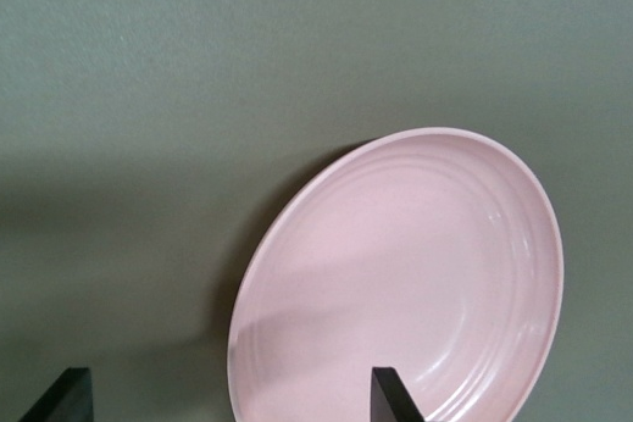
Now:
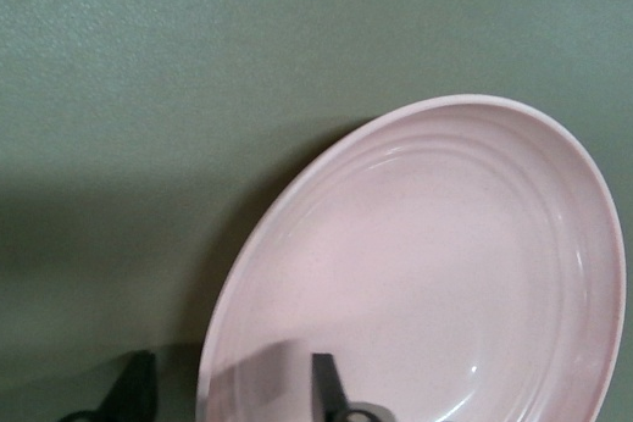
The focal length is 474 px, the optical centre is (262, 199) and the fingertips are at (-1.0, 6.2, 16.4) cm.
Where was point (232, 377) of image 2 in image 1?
[252, 332]
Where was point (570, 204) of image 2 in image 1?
[517, 203]
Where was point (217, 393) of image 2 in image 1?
[242, 342]
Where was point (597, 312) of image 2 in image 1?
[541, 285]
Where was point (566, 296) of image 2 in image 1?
[517, 272]
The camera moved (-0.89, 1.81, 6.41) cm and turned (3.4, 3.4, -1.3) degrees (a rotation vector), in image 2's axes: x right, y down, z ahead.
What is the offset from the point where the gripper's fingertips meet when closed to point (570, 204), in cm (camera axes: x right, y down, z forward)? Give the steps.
Same point in image 1: (517, 203)
Lens distortion: small
Corrected for the turn = (517, 203) rotated by (-3.4, -3.4, 1.3) degrees = (482, 236)
Shift in x = 482 − 570 = -88 px
Pixels from centre = 482 − 262 = 220 px
Depth = (focal length × move right − pixels from centre × move ahead) ÷ shift = (474 × (-0.89) − 220 × 6.41) ÷ (-88) = (-421.86 − 1410.2) ÷ (-88) = -1832.06 ÷ (-88) = 20.8 cm
Right of the camera ≈ 13.7 cm
Down from the camera ≈ 0.2 cm
From the fingertips = (right, down, depth) − fingertips = (13.7, 0.2, 20.8) − (-1.0, 6.2, 16.4) = (14.7, -6.0, 4.4) cm
Would the fingertips close on that exact spot? no
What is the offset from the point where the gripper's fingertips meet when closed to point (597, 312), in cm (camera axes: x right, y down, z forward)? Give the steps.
Same point in image 1: (541, 285)
Lens distortion: small
Corrected for the turn = (541, 285) rotated by (-3.4, -3.4, 1.3) degrees = (505, 317)
Shift in x = 505 − 597 = -92 px
Pixels from centre = 505 − 262 = 243 px
Depth = (focal length × move right − pixels from centre × move ahead) ÷ shift = (474 × (-0.89) − 243 × 6.41) ÷ (-92) = (-421.86 − 1557.63) ÷ (-92) = -1979.49 ÷ (-92) = 21.5 cm
Right of the camera ≈ 15.4 cm
Down from the camera ≈ 5.2 cm
From the fingertips = (right, down, depth) − fingertips = (15.4, 5.2, 21.5) − (-1.0, 6.2, 16.4) = (16.4, -1.0, 5.1) cm
Would the fingertips close on that exact spot? no
